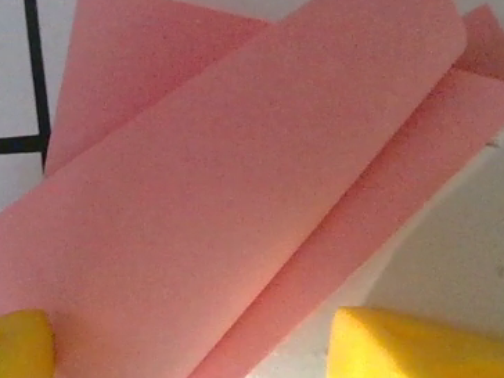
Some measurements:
From the tips of the fingers, how far forward along the approach axis is the paper at pixel (215, 132)? Give it in inches.
0.5
What left-right and up-down translation of the end effector aligns it with the paper at pixel (215, 132), leaving depth alone? Give it in inches. Count left and down as positive.
(-0.1, -1.3)
